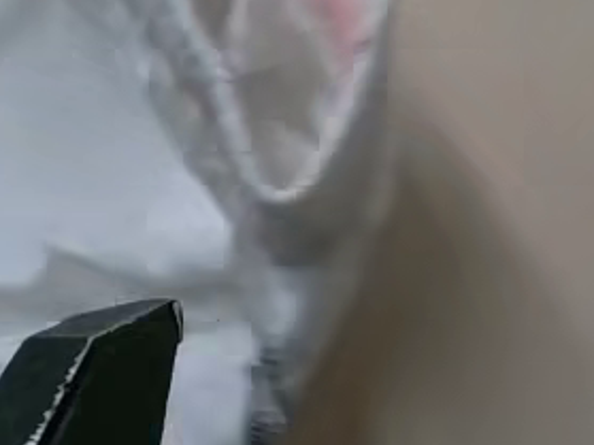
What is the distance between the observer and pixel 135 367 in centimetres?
8.4

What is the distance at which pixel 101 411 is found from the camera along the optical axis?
0.073 meters

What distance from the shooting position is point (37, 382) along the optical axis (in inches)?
2.78

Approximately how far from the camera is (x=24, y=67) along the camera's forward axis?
0.974 feet

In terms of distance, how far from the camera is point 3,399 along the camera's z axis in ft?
0.226

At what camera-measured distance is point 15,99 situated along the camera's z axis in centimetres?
28.9

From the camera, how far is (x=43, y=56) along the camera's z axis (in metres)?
0.298

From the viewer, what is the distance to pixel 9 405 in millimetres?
68
